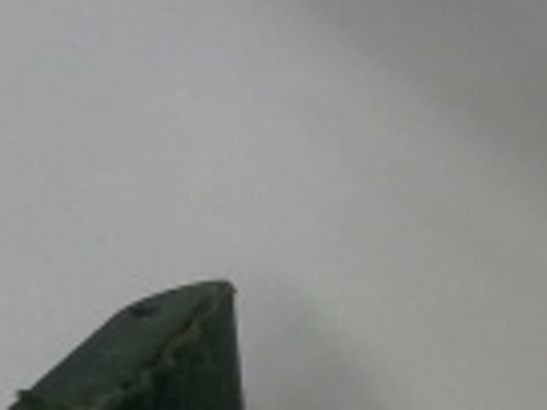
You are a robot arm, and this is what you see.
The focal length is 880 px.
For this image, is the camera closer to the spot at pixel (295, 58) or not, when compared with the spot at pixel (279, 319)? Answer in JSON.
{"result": false}
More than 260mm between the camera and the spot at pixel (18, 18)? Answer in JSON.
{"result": false}
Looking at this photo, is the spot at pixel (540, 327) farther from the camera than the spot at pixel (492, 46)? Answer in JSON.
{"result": false}
